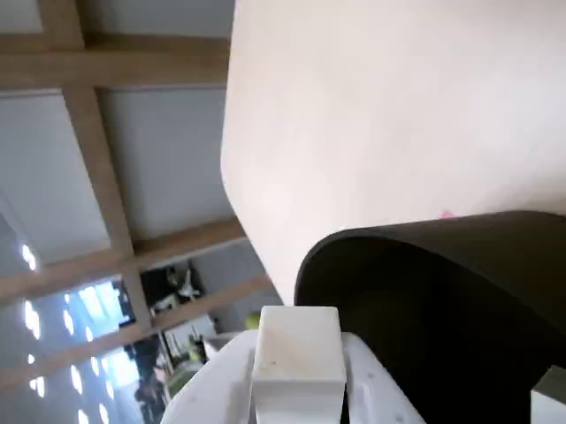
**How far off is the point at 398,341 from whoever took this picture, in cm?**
about 16.6 cm

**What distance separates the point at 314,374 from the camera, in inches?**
about 3.4 in

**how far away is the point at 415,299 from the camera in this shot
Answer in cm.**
about 17.3 cm

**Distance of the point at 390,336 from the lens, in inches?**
about 6.5 in

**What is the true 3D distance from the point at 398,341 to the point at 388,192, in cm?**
about 9.2 cm

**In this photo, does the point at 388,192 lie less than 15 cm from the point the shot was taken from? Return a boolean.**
false

